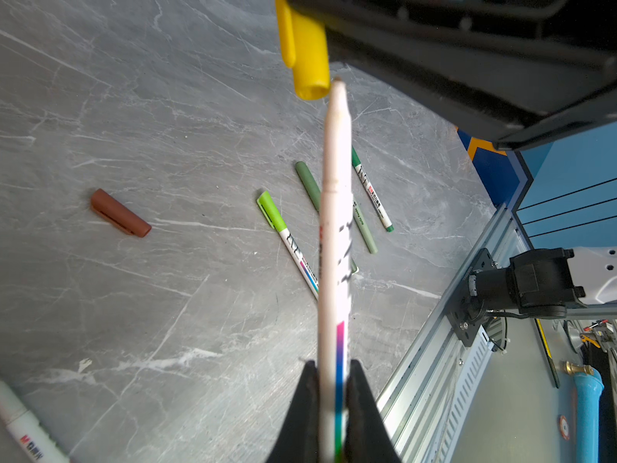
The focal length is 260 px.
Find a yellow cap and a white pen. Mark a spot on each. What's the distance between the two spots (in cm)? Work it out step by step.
Yellow cap: pixel (302, 32), depth ≈ 7.2 cm
White pen: pixel (335, 213), depth ≈ 7.7 cm
Difference in the image plane ≈ 4.7 cm
Depth difference = 7.7 - 7.2 = 0.5 cm
Distance = √(difference in the image plane² + depth difference²) = √(4.7² + 0.5²) = 4.7 cm
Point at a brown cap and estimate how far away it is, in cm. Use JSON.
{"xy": [104, 205], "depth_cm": 19.0}
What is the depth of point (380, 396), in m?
0.296
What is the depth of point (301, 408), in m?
0.070
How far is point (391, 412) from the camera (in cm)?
29.8
